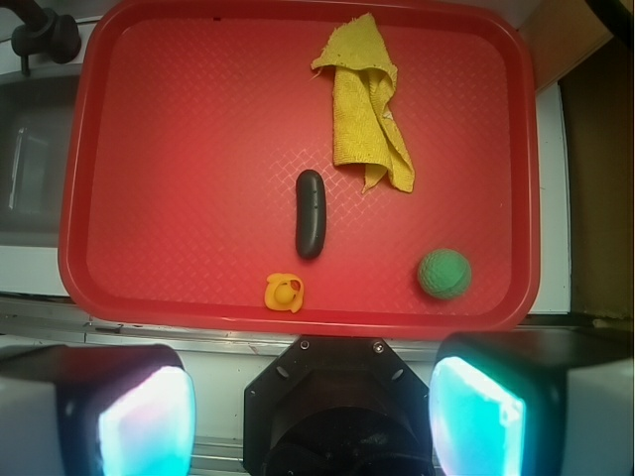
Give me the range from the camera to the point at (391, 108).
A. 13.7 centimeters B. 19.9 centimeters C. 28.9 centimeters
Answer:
C.
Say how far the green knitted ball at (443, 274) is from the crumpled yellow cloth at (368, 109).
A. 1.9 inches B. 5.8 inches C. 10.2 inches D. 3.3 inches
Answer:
B.
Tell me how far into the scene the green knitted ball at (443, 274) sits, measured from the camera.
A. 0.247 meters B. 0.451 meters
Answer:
A.
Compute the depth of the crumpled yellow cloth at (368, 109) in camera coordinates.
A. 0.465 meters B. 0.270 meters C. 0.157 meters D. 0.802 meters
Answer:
B.
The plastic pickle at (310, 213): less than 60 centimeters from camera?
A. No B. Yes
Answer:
B.
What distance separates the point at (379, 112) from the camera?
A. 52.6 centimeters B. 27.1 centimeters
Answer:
B.
